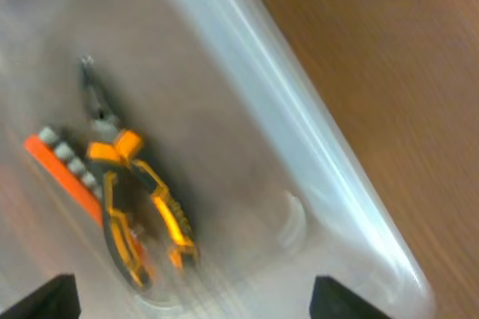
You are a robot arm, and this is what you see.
Moving forward 50 centimetres along where it's aimed, does the hand stay short of the container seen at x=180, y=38? Return a boolean.
=> False
how far forward along the tool axis is the thin orange bar relative to the finger tips
No need to be exact. Say it as you would aloud.
=> Sixteen centimetres.
Straight-line distance, gripper fingertips to the orange-and-black pliers? No need to be exact. Say it as you would aloud.
=> Sixteen centimetres.
in the cam frame, jaws up or down toward the container
=> Up.
left or right to line up w/ the thin orange bar?
=> Left.
